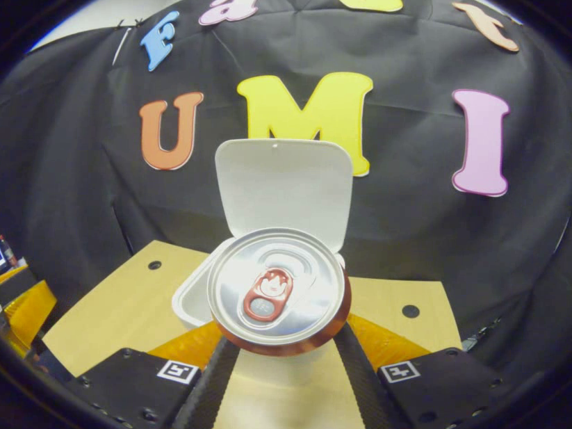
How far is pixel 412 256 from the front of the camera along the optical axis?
1.767 ft

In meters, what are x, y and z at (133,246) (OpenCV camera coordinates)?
(-0.756, 0.161, 0.940)

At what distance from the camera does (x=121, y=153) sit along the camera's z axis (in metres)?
0.720

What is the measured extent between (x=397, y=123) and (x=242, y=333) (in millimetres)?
523

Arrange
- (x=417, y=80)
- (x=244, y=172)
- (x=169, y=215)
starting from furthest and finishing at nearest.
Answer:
1. (x=169, y=215)
2. (x=417, y=80)
3. (x=244, y=172)

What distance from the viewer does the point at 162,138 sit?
0.635 m

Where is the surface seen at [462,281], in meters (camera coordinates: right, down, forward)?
(0.538, 0.215, 0.508)

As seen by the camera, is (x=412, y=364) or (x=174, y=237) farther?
(x=174, y=237)

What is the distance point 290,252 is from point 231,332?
0.167 feet

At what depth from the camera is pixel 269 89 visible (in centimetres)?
48.5

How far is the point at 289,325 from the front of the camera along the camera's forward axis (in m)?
0.087

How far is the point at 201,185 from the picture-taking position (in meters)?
0.658

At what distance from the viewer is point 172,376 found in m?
0.055

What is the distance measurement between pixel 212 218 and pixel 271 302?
2.116ft

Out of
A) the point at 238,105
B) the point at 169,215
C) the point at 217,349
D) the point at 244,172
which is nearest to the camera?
the point at 217,349

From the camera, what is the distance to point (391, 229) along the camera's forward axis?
1.735 feet

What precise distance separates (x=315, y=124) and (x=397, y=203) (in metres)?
0.283

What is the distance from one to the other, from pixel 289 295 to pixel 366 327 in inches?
2.27

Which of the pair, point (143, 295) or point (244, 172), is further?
point (143, 295)

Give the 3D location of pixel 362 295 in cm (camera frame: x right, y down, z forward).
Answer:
(20.3, 23.8, 54.1)

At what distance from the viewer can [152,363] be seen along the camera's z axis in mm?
60

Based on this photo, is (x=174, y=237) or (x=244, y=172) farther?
(x=174, y=237)

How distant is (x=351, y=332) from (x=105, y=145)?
3.639 ft
